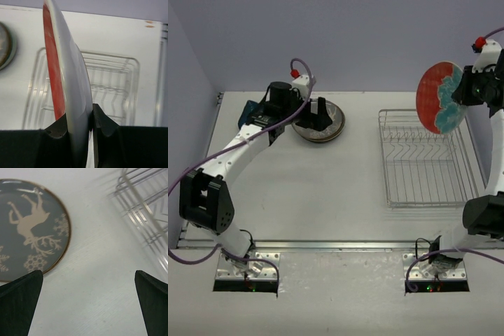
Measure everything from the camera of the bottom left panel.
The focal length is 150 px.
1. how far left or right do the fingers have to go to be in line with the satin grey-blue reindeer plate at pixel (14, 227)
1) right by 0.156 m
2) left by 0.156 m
2)
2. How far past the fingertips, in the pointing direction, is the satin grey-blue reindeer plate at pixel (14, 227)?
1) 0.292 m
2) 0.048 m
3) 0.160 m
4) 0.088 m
3)
